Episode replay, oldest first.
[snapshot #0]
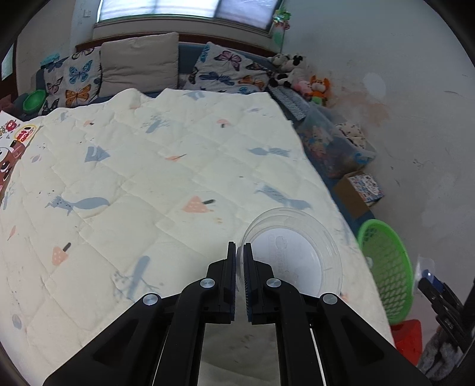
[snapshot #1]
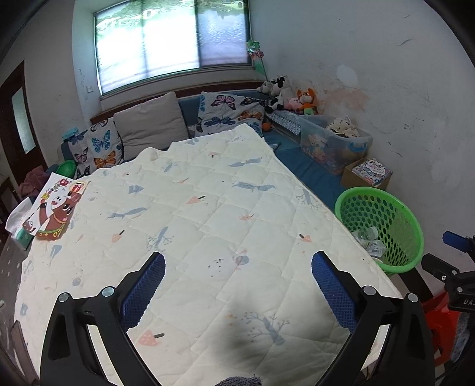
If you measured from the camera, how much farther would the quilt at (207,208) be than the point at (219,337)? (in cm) 17.4
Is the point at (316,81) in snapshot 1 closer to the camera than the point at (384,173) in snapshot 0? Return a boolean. false
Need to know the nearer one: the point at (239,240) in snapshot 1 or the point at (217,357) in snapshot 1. point at (217,357) in snapshot 1
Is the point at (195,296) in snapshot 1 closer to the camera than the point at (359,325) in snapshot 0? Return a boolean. false
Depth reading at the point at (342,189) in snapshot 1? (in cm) 83.8
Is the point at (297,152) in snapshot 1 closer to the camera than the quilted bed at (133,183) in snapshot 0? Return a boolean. false
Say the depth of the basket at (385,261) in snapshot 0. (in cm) 38.6
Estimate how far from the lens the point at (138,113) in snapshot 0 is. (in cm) 29.0
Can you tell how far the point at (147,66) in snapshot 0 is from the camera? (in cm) 88.2
